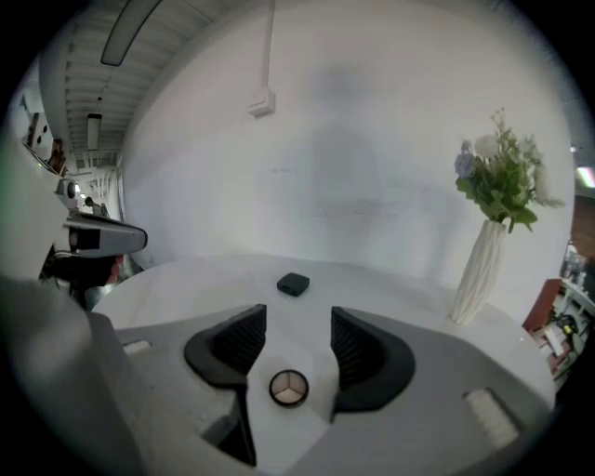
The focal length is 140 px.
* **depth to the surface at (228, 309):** 27.5 centimetres.
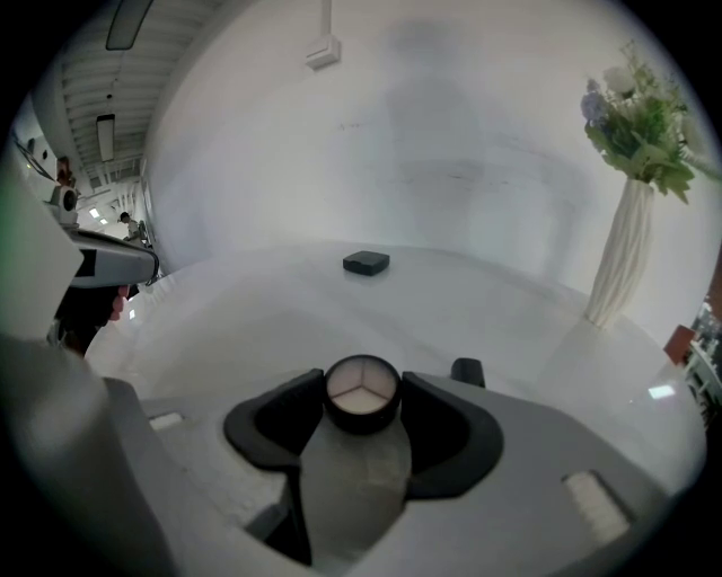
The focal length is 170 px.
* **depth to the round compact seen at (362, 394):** 8.9 centimetres.
